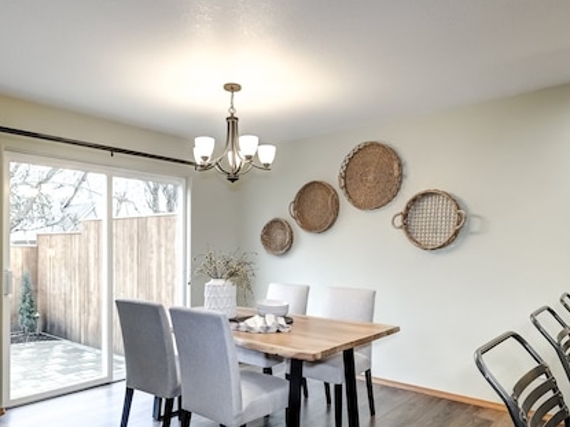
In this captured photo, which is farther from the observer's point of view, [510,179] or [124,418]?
[510,179]

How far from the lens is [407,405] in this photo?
3.45 meters

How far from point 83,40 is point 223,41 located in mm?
787

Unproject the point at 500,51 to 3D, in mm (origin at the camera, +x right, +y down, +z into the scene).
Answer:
(1289, -961, 2699)

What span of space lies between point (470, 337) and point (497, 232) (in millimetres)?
885

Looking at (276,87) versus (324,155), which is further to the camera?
(324,155)

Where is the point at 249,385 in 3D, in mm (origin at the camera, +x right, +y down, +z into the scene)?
(-205, 986, 2441)

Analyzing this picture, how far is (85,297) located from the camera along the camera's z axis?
3977mm

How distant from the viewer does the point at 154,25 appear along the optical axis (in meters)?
2.36

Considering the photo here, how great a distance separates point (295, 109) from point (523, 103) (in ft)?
5.83

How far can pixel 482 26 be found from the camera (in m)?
2.40

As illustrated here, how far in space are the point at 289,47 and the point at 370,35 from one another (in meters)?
0.46

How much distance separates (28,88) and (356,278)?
10.5 ft

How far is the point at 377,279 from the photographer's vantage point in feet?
13.6

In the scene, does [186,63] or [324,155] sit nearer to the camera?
[186,63]

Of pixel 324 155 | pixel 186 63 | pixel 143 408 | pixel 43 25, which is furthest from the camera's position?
pixel 324 155

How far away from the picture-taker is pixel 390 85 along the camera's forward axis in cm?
325

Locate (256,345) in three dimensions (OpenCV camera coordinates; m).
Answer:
(-0.16, 0.73, 2.38)

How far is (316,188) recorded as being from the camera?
4621mm

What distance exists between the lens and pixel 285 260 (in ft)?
16.1

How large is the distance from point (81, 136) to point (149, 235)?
1173mm

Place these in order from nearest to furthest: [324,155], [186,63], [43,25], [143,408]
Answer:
[43,25], [186,63], [143,408], [324,155]

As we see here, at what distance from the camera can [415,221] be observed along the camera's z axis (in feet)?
12.7
